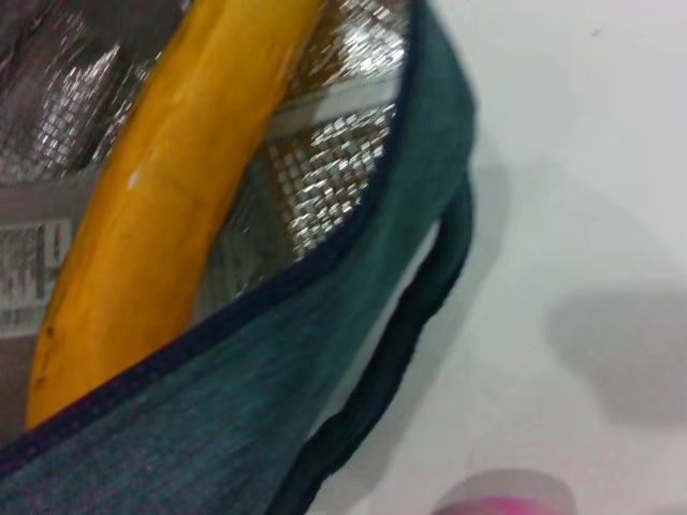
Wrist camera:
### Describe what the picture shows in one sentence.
A yellow banana lies in an open teal fabric bag with a shiny silver lining, on a white surface with part of something pink at the bottom edge.

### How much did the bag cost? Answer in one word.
Unknown

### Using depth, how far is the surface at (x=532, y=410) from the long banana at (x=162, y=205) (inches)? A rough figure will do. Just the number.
6

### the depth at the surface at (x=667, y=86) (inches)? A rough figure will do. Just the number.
11

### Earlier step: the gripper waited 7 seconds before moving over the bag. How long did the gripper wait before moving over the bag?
It waited 7 seconds.

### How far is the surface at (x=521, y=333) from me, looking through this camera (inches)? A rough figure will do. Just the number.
10

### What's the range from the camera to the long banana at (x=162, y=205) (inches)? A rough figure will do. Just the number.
8

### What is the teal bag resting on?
The teal bag is on a white surface.

